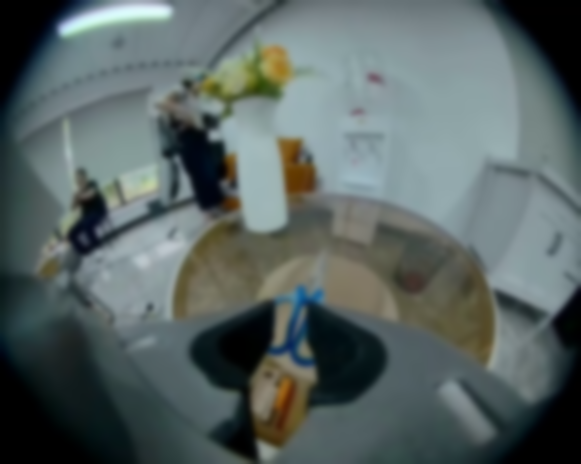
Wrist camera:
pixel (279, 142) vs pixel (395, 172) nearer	pixel (395, 172)
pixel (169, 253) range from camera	0.96 m
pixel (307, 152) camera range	1.21 m
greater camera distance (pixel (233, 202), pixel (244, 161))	pixel (233, 202)
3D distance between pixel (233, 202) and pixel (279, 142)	0.76 m
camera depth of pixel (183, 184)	2.25 m
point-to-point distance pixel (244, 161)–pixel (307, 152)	1.22 m
